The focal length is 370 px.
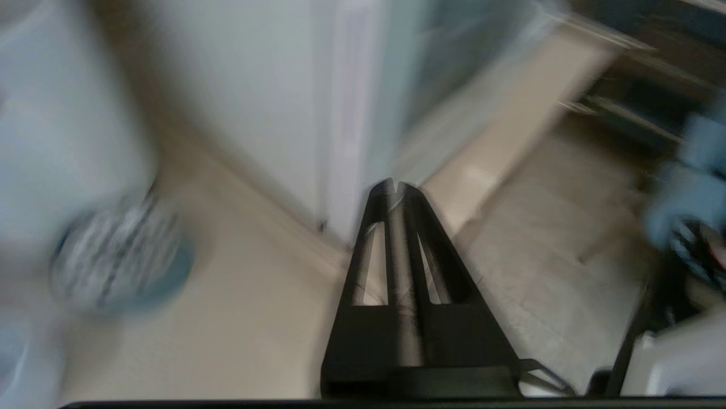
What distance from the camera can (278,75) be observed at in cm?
33.0

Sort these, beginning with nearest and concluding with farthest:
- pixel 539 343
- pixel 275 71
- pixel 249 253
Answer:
pixel 275 71 → pixel 249 253 → pixel 539 343

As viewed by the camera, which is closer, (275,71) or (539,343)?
(275,71)

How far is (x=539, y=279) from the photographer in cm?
140.7

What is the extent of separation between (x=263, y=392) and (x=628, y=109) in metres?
1.971

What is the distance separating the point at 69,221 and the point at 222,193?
16.7 cm

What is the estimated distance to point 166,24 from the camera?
1.376 ft

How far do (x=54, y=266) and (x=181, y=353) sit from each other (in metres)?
0.188

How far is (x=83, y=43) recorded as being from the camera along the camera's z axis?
333 millimetres

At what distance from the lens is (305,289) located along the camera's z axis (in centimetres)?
43.1

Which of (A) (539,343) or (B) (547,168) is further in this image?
(B) (547,168)

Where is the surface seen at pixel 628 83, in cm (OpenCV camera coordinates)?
(127.0, -59.8, 176.4)

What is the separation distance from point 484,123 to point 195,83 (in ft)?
1.511

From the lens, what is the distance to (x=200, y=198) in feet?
1.604

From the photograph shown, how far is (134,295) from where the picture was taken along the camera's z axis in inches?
14.40

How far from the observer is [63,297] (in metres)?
0.397

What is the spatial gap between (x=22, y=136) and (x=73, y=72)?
0.226ft

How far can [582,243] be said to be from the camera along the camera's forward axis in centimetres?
152.7

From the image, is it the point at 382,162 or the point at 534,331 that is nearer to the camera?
the point at 382,162

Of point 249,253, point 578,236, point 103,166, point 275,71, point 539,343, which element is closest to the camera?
point 275,71

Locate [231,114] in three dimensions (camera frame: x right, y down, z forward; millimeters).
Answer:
(-161, -112, 443)

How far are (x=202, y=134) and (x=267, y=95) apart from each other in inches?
8.32

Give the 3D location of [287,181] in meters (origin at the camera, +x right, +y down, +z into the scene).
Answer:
(-0.094, -0.032, 0.448)
